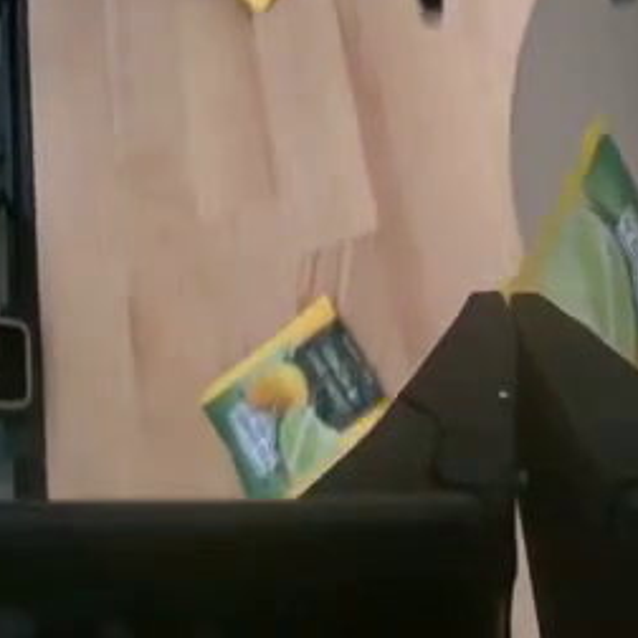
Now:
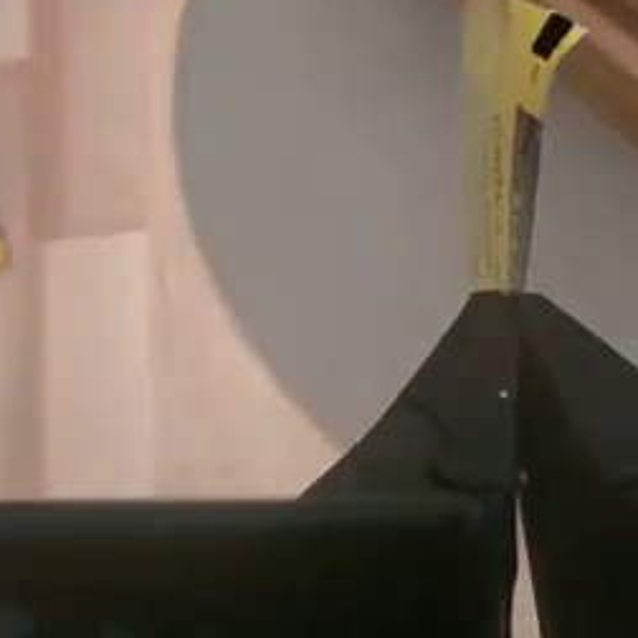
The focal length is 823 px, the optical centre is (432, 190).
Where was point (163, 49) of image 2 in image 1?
[499, 195]
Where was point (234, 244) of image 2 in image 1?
hidden
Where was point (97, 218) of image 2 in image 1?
hidden
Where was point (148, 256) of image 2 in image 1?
hidden
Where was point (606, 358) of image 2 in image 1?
on the gripper
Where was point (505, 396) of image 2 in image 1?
on the gripper
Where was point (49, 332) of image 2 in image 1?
hidden
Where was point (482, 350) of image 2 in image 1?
on the gripper
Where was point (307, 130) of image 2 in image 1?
out of view
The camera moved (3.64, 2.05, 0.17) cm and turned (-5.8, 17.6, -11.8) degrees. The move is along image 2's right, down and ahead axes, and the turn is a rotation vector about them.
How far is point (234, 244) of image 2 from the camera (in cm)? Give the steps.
Match in image 1: hidden, so can't triangulate
Depth: about 31.7 cm
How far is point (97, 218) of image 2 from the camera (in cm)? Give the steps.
Match in image 1: hidden, so can't triangulate
Depth: about 32.2 cm
